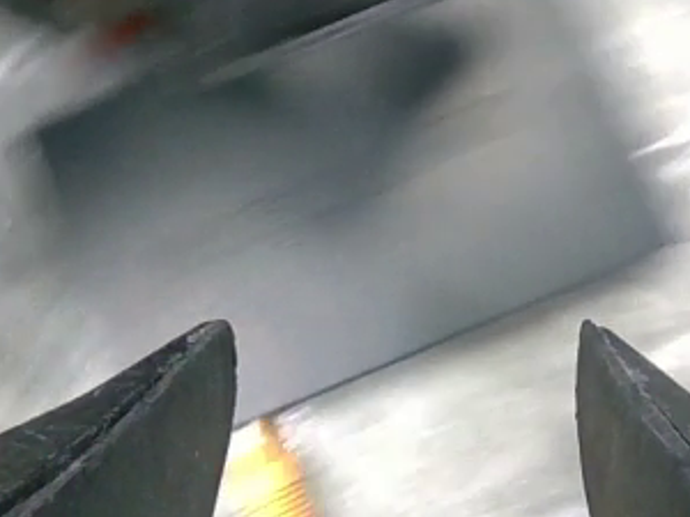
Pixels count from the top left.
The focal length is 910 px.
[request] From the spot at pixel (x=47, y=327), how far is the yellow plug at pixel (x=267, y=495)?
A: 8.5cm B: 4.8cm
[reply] A
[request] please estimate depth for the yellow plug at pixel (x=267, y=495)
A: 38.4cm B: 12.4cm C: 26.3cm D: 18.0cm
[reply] C
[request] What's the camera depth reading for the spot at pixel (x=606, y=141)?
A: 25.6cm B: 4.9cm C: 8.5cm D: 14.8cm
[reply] A
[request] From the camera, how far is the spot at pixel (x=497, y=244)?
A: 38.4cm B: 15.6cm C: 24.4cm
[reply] C
